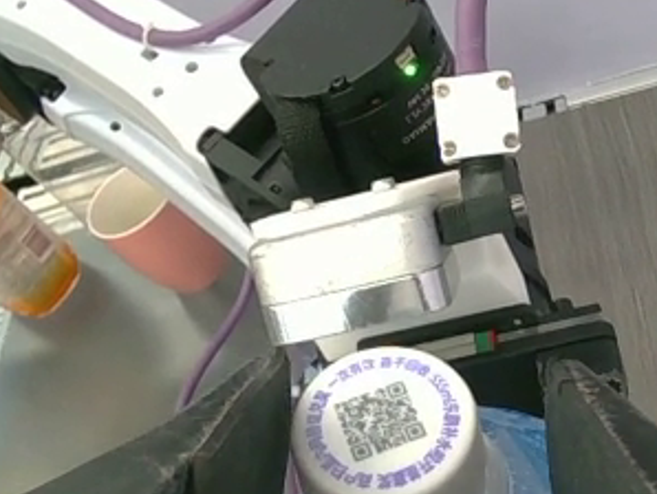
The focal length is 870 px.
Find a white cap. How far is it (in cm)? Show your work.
Location: (389, 448)
Edges: (297, 472), (476, 425)
Size in pixels = √((476 − 297)² + (472 − 425)²) = 185 px
Actual size ≈ 2.7 cm
Depth = focal length × actual size ÷ size in pixels = 870 × 2.7 ÷ 185 = 12.7 cm
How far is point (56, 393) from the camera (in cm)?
75.3
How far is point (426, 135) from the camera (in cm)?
26.4
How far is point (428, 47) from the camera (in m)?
0.25
